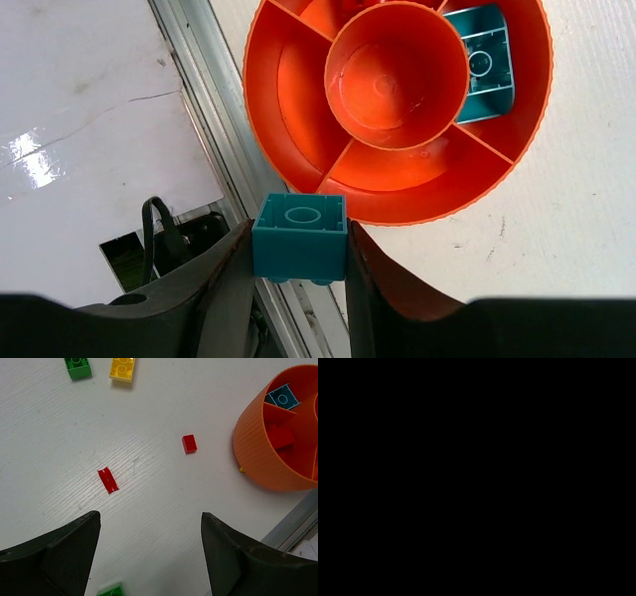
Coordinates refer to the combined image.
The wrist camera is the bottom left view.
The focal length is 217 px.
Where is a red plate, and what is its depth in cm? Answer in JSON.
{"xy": [108, 479], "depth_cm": 29.3}
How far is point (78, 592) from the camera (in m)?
0.112
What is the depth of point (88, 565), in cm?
12.7
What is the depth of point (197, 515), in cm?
31.1
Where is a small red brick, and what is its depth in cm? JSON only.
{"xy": [189, 443], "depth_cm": 31.6}
